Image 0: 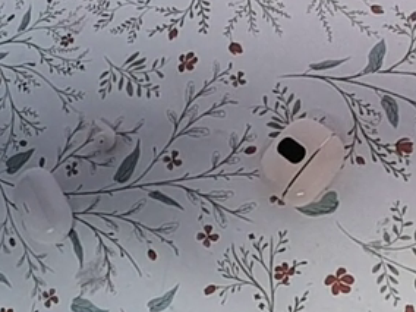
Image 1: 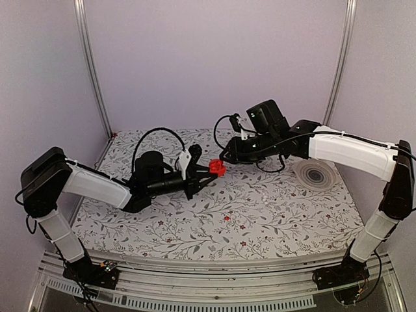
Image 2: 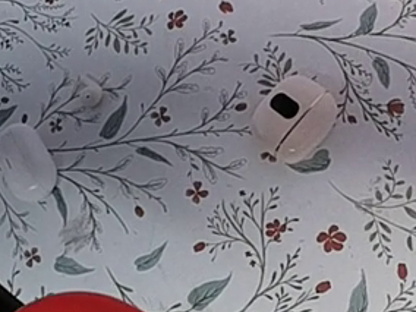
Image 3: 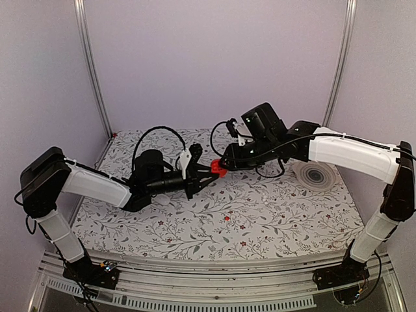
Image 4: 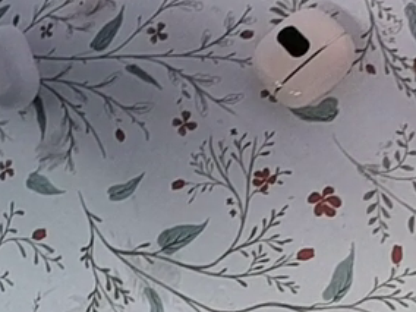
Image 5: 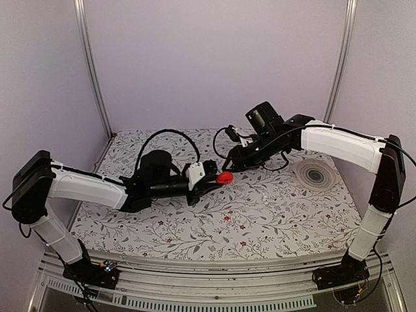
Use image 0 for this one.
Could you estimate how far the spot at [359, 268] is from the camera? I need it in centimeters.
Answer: Roughly 29.3 centimeters.
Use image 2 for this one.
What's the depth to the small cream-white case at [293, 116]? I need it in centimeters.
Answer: Roughly 30.1 centimeters.
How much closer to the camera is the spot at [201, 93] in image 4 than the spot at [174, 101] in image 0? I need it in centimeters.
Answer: 8.1 centimeters.
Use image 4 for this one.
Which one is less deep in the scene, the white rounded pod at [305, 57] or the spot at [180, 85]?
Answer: The white rounded pod at [305, 57].
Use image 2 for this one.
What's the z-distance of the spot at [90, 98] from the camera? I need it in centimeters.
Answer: Roughly 36.7 centimeters.
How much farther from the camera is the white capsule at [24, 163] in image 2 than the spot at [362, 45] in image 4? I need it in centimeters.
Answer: 7.4 centimeters.
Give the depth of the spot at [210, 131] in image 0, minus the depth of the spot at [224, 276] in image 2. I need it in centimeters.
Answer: 4.9 centimeters.
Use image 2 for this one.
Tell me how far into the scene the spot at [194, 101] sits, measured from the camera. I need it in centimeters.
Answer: Roughly 34.9 centimeters.
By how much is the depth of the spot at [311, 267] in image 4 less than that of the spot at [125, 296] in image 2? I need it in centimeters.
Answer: 6.1 centimeters.
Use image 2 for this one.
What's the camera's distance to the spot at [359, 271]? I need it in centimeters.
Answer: Roughly 28.8 centimeters.
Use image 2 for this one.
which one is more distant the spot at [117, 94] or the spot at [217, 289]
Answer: The spot at [117, 94].
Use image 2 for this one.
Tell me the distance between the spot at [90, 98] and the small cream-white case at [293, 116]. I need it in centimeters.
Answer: Roughly 15.6 centimeters.
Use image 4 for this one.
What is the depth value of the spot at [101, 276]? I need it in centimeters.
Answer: Roughly 29.3 centimeters.
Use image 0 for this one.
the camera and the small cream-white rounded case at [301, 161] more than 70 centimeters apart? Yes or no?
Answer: No.
